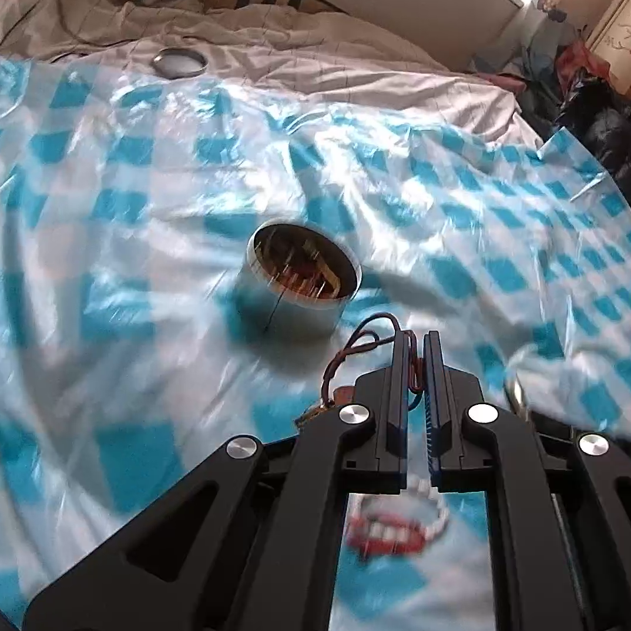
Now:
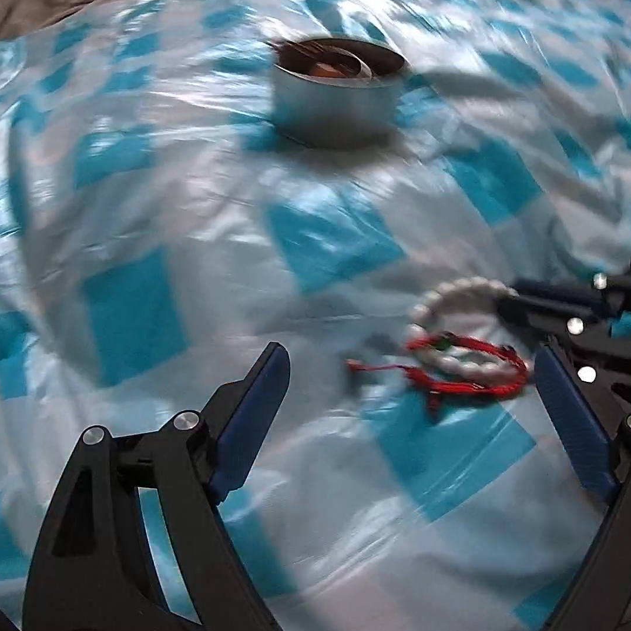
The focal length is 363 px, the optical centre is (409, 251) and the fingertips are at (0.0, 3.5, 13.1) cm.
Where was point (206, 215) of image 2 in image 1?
[203, 404]
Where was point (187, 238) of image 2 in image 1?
[190, 420]
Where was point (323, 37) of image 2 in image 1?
[294, 222]
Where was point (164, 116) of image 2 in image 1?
[158, 276]
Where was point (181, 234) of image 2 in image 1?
[186, 415]
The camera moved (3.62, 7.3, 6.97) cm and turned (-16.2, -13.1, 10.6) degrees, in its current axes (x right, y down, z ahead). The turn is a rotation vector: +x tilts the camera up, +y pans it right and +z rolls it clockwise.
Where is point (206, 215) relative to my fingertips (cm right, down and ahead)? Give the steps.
In image 1: (203, 404)
Lens distortion: too large to triangulate
Depth by eye ≈ 16.4 cm
Right of the camera ≈ -10.4 cm
Down from the camera ≈ -1.8 cm
Offset = (right, down, depth) − fingertips = (-10.4, -1.8, 16.4) − (0.0, 3.5, 13.1) = (-10.4, -5.3, 3.3) cm
If I closed now, would that point be between the fingertips? no
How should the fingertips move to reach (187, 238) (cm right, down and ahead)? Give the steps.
In image 1: (190, 420)
Lens distortion: too large to triangulate
Depth by eye ≈ 15.4 cm
Right of the camera ≈ -10.9 cm
Down from the camera ≈ -0.6 cm
Offset = (right, down, depth) − fingertips = (-10.9, -0.6, 15.4) − (0.0, 3.5, 13.1) = (-10.9, -4.1, 2.3) cm
If I closed now, would that point be between the fingertips? no
